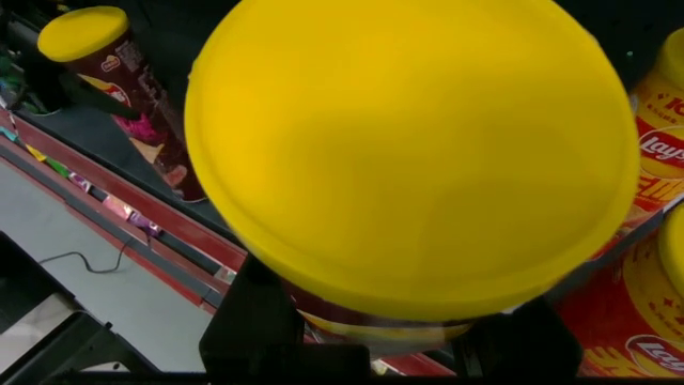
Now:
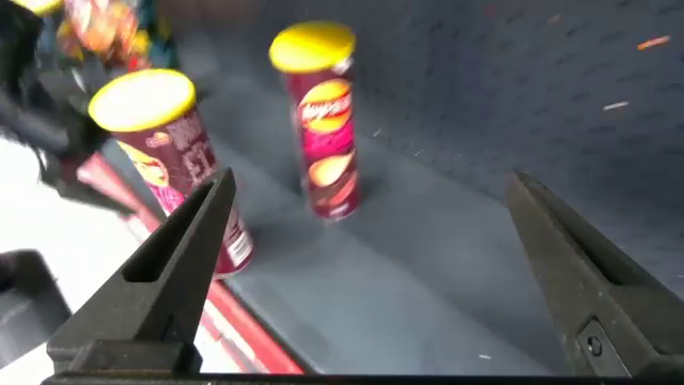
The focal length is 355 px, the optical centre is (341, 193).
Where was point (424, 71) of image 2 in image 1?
out of view
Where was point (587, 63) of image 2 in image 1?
out of view
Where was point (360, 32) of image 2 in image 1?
out of view
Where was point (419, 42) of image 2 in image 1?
out of view
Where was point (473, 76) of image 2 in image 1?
out of view
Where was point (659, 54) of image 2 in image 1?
out of view
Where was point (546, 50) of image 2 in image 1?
out of view
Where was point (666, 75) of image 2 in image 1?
out of view
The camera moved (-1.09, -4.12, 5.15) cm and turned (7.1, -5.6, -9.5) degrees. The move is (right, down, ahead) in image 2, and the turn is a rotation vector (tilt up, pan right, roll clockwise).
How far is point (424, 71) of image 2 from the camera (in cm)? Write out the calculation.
In image 1: out of view, so can't triangulate
Estimated depth ≈ 40.1 cm
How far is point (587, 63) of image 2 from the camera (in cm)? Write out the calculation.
In image 1: out of view, so can't triangulate
Estimated depth ≈ 29.1 cm
